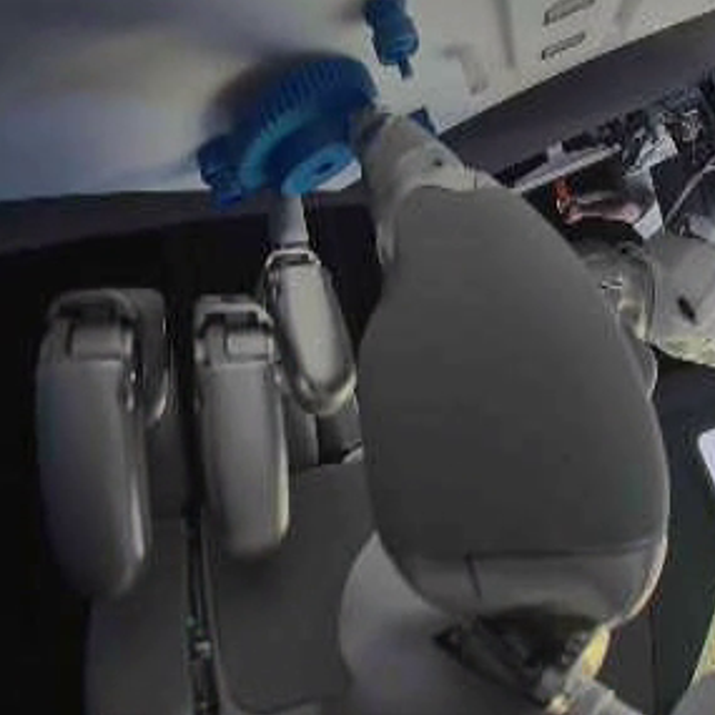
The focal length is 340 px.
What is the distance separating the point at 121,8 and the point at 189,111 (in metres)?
0.048

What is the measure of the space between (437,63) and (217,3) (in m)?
0.099

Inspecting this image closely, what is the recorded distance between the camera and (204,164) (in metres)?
0.115

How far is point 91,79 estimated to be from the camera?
5.7cm

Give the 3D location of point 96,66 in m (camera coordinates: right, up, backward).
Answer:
(-0.065, 0.052, -0.054)

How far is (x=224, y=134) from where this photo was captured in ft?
0.369

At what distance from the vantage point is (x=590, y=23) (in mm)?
96

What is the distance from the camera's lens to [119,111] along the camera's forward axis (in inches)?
2.91

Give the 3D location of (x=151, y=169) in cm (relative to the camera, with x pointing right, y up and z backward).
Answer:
(-8.8, 5.9, -11.7)

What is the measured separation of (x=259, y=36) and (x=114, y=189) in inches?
3.73

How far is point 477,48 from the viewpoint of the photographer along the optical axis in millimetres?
111

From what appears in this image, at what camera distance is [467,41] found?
104 millimetres

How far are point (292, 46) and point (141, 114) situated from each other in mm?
51

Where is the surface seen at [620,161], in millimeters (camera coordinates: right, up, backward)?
(1127, 606, -1053)

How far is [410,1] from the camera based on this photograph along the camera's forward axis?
7.5 cm

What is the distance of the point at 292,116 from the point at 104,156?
71 mm

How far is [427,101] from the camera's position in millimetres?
152
